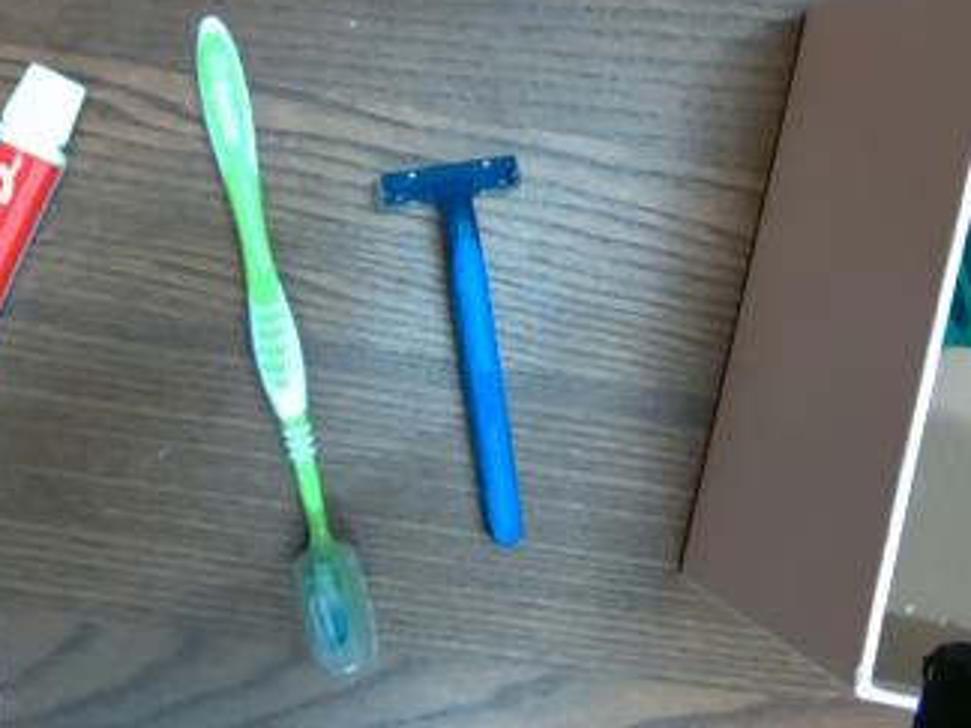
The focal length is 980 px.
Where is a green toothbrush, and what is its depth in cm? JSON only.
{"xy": [337, 603], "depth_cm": 26.6}
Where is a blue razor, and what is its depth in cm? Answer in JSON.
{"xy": [451, 184], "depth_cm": 28.1}
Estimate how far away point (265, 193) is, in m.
0.285
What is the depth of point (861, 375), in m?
0.229
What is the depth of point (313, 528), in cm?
28.3
